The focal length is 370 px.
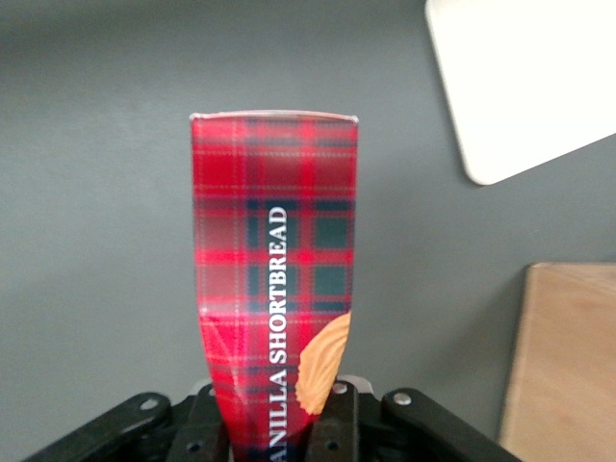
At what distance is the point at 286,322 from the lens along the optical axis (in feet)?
0.294

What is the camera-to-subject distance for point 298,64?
0.443 metres

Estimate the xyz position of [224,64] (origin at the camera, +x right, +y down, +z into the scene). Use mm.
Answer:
(-99, -198, 429)

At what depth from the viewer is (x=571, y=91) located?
20.03 inches

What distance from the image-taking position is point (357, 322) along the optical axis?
1.720 ft

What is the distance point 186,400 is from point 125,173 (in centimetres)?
38.3

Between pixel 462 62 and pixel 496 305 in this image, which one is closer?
pixel 462 62

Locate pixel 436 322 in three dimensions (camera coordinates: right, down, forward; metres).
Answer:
(0.185, 0.128, 0.548)

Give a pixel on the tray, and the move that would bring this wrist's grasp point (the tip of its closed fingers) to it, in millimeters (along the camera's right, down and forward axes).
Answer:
(525,81), offset (298, -258, 330)

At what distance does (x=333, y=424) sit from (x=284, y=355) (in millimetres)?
22

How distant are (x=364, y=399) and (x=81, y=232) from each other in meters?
0.434

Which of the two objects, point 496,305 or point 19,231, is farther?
point 496,305

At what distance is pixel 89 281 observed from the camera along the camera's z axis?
1.476ft

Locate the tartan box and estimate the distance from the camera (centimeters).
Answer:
(276, 279), 8.8 centimeters

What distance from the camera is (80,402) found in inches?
18.79

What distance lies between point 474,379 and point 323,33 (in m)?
0.542

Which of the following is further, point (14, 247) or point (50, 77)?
point (14, 247)

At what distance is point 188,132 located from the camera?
0.437 m

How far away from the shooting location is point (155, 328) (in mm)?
476
